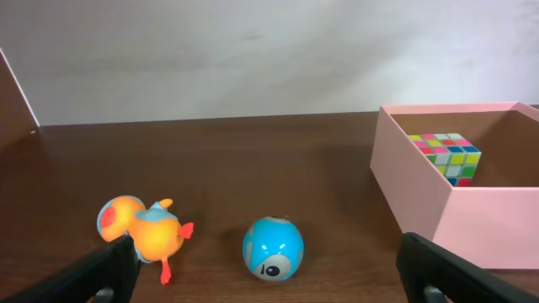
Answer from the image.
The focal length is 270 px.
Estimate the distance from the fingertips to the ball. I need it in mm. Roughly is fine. 155 mm
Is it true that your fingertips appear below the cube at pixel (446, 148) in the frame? yes
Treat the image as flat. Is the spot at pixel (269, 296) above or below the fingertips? below
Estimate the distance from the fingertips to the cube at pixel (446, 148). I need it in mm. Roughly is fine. 350 mm
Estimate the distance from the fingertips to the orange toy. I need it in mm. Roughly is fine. 217 mm
